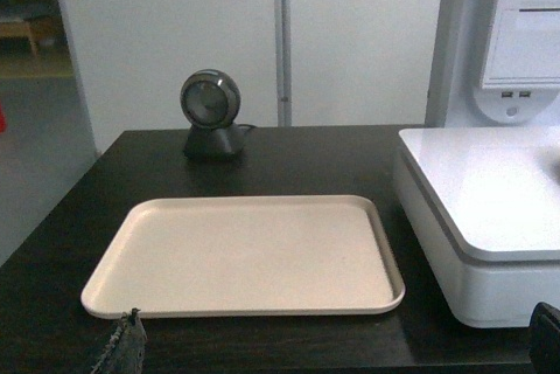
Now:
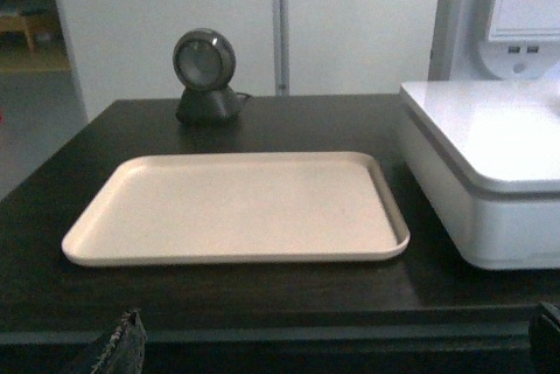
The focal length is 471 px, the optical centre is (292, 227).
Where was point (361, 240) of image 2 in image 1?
[359, 291]
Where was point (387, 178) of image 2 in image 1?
[385, 225]
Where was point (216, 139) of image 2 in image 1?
[222, 177]
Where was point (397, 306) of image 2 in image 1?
[392, 363]
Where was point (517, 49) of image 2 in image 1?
[510, 94]
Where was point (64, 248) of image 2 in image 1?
[83, 300]
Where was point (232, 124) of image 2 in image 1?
[237, 159]
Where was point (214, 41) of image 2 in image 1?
[219, 82]
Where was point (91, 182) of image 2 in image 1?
[104, 225]
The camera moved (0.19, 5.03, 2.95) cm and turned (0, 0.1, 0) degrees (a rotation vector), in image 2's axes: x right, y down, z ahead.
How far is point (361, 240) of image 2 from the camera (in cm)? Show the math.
Match in image 1: (359, 291)
Lens distortion: small
Without the rotation = (359, 291) rotated by (0, -0.1, 0) degrees = (358, 291)
Disparity in y = 291 - 240 = 51 px
Pixels from centre = 291 - 227 = 64 px
Depth = (focal length * move down - pixels from centre * move ahead) / disparity = (471 * 5.03 - 64 * 2.95) / 51 = (2369.13 - 188.8) / 51 = 2180.33 / 51 = 42.8 cm
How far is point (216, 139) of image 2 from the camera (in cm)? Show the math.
Match in image 1: (222, 177)
Lens distortion: small
Without the rotation = (222, 177) rotated by (0, -0.1, 0) degrees = (221, 177)
Disparity in y = 177 - 139 = 38 px
Pixels from centre = 177 - 227 = -50 px
Depth = (focal length * move down - pixels from centre * move ahead) / disparity = (471 * 5.03 - (-50) * 2.95) / 38 = (2369.13 - (-147.5)) / 38 = 2516.63 / 38 = 66.2 cm
